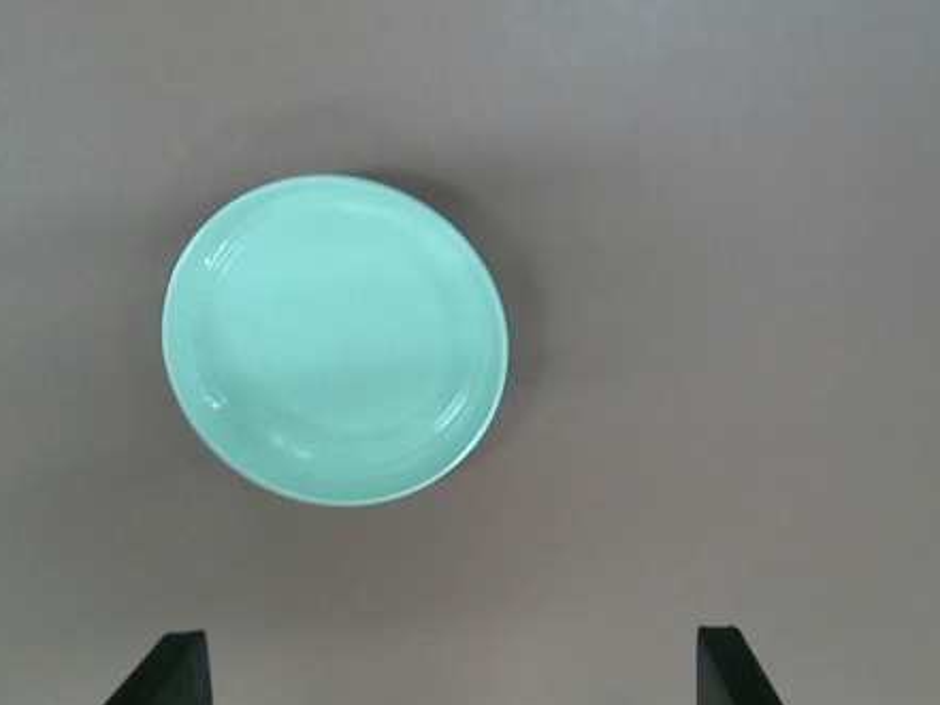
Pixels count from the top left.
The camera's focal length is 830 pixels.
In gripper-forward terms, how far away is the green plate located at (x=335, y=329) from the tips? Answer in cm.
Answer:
Roughly 33.3 cm.
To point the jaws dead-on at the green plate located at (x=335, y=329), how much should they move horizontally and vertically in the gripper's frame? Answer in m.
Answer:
0.088 m to the left / 0.029 m up.
